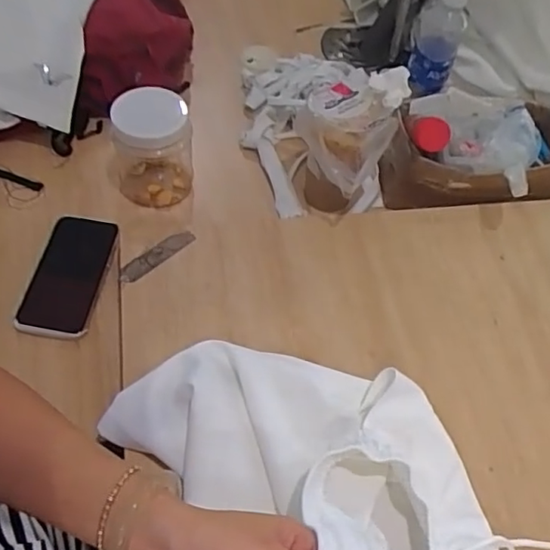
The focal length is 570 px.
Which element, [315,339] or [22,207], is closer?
[315,339]

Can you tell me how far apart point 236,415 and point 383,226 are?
0.974 ft

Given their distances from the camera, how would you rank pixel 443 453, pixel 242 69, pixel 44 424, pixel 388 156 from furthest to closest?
1. pixel 242 69
2. pixel 388 156
3. pixel 443 453
4. pixel 44 424

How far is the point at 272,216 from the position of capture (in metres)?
0.728

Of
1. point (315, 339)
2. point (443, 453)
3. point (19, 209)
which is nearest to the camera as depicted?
point (443, 453)

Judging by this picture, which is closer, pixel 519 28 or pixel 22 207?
pixel 22 207

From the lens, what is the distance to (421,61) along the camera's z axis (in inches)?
31.44

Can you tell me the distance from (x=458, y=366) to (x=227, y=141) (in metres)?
0.442

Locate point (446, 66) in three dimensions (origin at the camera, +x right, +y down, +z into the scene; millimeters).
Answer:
(235, -287, 785)

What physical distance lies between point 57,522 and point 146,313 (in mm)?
260

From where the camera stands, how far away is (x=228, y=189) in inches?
29.95

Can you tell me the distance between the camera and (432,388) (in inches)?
23.13

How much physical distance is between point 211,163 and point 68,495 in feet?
1.647

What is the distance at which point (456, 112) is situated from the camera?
75.5 centimetres

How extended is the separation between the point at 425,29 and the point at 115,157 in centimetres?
46.6

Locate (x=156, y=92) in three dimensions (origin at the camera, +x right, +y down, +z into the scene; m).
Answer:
(-0.140, -0.215, 0.674)

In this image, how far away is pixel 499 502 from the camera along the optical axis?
53.7 cm

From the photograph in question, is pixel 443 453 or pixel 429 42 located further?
pixel 429 42

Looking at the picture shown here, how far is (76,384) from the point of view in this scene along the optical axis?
2.016 feet

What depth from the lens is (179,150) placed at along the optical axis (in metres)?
0.703

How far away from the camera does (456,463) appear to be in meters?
0.522

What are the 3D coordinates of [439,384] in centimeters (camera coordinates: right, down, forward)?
(17.0, 11.4, 59.0)

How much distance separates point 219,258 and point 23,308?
0.723 feet
